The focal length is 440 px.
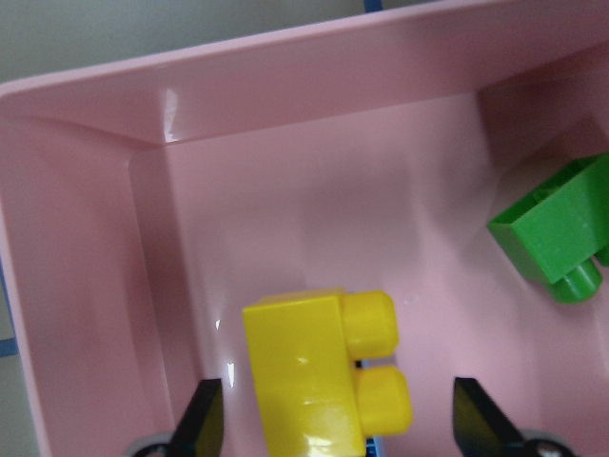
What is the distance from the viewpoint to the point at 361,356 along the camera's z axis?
17.2 centimetres

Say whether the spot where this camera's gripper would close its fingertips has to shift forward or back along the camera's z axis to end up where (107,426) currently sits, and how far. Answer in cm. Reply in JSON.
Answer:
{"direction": "forward", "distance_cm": 3.5}

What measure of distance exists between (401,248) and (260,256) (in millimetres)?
82

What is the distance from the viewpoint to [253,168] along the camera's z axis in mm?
257

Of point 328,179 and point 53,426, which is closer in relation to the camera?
point 53,426

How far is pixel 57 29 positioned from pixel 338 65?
0.634 ft

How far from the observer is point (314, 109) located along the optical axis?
233mm

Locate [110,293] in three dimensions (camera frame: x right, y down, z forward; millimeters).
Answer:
(-97, 31, 218)

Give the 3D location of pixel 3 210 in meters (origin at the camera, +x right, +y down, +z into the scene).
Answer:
(-0.108, -0.007, 0.157)

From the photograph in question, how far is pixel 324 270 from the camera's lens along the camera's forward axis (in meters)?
0.26

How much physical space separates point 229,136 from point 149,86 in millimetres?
99

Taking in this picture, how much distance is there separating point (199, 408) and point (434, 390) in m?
0.17

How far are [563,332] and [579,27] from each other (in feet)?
0.55

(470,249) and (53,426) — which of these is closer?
(53,426)

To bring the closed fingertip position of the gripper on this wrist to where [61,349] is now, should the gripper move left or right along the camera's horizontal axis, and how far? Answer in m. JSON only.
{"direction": "left", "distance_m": 0.110}

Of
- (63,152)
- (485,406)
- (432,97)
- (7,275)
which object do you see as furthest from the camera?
(432,97)

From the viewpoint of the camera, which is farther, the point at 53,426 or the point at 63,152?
the point at 63,152

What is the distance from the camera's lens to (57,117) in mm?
177

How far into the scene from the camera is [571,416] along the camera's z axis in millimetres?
256

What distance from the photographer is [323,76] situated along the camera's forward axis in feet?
0.59

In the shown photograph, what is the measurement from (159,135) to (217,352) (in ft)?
0.42

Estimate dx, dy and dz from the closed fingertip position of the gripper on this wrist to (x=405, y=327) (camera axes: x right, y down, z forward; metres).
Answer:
(0.045, -0.001, 0.097)

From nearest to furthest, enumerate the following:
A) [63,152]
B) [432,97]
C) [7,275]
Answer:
[7,275] < [63,152] < [432,97]

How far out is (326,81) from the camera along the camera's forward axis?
0.617ft

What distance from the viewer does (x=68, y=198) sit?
0.645 ft

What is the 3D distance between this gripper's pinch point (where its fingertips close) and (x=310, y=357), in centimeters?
1.6

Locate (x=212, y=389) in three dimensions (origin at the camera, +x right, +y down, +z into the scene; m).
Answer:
(-0.031, 0.052, 0.143)
